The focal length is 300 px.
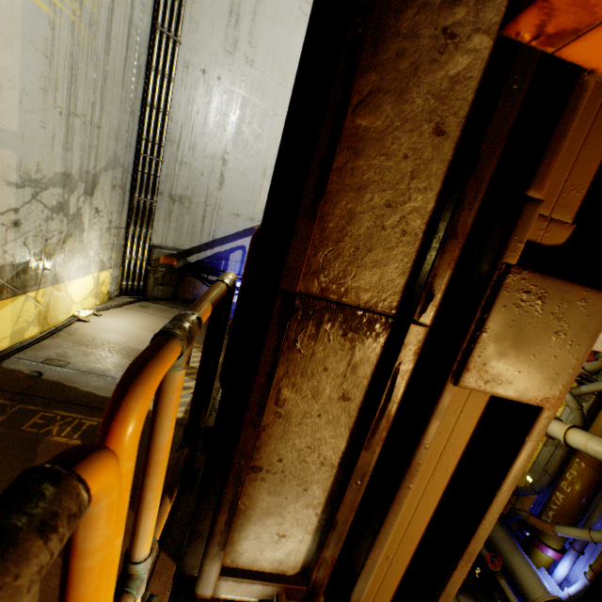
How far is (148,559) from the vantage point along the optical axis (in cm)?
114

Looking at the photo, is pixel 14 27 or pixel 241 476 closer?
pixel 241 476

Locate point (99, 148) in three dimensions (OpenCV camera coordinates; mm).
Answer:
(-2165, -1640, 3230)

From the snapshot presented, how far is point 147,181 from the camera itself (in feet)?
13.7

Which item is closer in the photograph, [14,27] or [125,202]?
[14,27]

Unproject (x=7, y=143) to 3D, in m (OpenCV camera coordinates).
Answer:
(-2.16, -1.16, 2.21)

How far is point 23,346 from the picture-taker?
2.69 meters

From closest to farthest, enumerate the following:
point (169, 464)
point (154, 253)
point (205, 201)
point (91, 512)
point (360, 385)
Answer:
point (91, 512)
point (360, 385)
point (169, 464)
point (154, 253)
point (205, 201)

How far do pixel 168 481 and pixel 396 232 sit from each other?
1.60 meters

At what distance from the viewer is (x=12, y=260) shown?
2506 millimetres

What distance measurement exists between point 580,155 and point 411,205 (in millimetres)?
682

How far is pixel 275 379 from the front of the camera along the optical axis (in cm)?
117

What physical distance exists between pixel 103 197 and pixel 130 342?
5.74 feet

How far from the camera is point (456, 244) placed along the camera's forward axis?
1.01 m

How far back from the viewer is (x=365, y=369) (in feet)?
3.87

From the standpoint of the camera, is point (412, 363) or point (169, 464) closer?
point (412, 363)

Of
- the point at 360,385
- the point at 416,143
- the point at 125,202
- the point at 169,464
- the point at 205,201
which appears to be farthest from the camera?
the point at 205,201

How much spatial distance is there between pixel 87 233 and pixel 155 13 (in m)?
2.74

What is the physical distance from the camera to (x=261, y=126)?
191 inches

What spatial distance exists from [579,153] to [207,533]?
7.13 ft

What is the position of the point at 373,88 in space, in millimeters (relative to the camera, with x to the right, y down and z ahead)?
(224, -652, 926)

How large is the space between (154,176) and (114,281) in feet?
5.19

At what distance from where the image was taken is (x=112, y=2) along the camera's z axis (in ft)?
9.50
